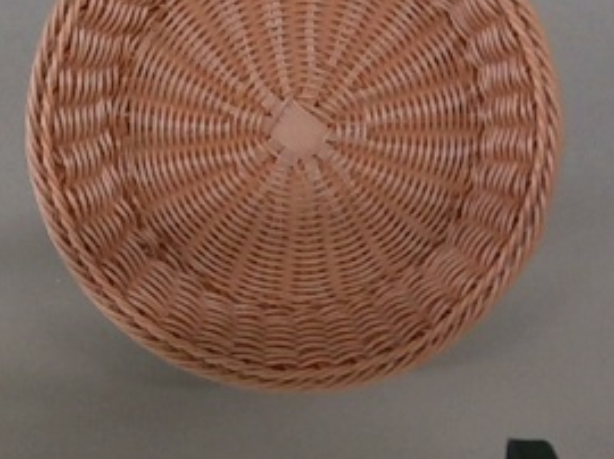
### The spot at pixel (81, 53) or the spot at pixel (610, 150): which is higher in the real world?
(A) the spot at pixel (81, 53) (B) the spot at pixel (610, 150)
A

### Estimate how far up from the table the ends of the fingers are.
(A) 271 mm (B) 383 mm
B

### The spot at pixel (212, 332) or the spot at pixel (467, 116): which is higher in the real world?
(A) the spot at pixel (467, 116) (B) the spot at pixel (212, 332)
B

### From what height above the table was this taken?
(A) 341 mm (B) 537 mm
B

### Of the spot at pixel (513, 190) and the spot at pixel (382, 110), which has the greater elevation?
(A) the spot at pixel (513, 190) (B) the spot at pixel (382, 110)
A

